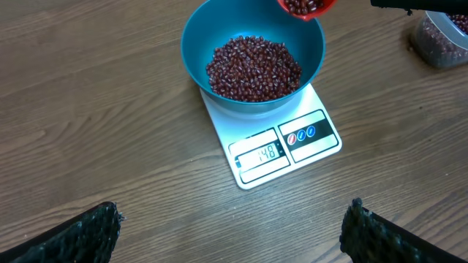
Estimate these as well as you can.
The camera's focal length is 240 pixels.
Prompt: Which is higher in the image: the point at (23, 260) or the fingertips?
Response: the fingertips

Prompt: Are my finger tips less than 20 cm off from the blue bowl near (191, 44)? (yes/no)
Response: no

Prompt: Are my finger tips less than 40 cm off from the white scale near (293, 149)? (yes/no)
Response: yes

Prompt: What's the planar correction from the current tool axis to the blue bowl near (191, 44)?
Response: left 5.4 cm, up 4.0 cm

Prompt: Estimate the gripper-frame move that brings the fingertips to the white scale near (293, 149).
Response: right 7.8 cm, down 8.8 cm, forward 20.4 cm

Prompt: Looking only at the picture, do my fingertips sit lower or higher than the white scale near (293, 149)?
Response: lower

